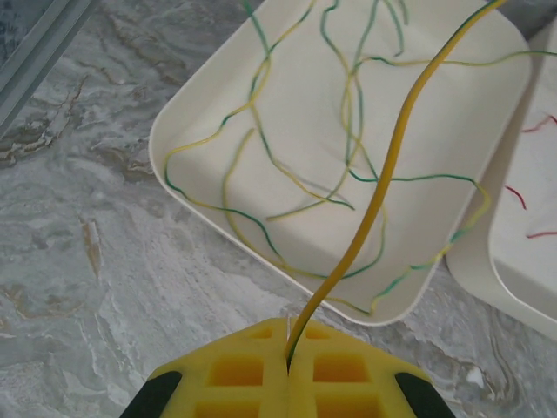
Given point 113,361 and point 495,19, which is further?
point 495,19

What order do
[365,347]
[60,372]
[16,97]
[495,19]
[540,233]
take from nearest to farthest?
[365,347], [60,372], [16,97], [495,19], [540,233]

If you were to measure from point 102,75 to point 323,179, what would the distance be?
0.24 meters

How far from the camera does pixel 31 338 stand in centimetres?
27.7

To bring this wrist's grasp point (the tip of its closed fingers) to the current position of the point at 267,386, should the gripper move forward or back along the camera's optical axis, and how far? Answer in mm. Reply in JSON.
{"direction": "back", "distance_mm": 32}

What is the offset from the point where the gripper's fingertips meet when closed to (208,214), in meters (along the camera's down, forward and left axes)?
(-0.030, 0.228, 0.071)

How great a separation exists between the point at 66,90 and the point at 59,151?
0.202 ft

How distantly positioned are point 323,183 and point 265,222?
7.4 centimetres

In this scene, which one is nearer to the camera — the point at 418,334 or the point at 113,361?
the point at 113,361

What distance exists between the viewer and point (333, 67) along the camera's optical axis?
38.7 cm

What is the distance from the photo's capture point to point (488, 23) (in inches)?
14.55

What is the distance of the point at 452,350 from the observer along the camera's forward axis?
0.36 m

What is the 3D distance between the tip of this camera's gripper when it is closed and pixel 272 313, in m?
0.24

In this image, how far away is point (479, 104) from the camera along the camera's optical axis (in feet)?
1.28

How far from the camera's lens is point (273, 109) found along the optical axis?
14.19 inches

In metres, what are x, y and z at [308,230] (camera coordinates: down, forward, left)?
(0.021, 0.345, -0.026)

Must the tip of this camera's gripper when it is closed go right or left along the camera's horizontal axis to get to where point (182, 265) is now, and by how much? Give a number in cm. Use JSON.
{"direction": "left", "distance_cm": 9.4}

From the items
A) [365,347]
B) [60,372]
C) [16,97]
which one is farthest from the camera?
[16,97]

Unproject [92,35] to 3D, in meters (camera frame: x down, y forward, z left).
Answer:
(-0.173, 0.336, 0.189)

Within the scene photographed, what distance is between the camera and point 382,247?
0.35 meters

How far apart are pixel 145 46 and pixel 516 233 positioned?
467 millimetres

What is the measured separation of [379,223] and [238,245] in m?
0.17

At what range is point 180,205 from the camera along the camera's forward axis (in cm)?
32.5

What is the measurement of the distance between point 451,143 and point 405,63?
0.371 ft

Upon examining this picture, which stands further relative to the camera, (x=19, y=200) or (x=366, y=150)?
(x=366, y=150)

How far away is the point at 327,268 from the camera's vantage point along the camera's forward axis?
1.130 ft

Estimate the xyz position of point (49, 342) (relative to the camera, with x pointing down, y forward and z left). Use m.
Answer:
(0.110, 0.280, 0.193)
